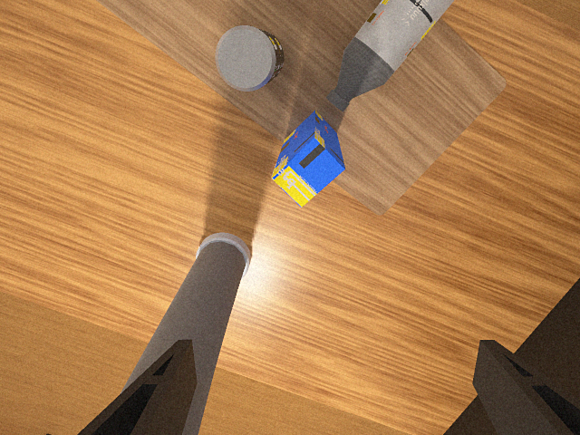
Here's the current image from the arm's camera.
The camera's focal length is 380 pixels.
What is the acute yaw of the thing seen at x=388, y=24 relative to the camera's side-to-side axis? about 52°
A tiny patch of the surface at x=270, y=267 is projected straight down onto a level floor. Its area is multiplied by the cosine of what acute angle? about 0°
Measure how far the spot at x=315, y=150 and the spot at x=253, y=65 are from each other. about 12.0 centimetres
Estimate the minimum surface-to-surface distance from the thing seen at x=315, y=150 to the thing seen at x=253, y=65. about 7.0 centimetres
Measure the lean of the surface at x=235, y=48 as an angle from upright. about 90°
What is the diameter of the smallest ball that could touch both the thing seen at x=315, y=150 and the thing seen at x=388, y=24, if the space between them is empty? about 2.5 centimetres
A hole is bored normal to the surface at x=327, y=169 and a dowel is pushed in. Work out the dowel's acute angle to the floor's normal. about 0°
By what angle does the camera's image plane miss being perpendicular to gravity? about 24°
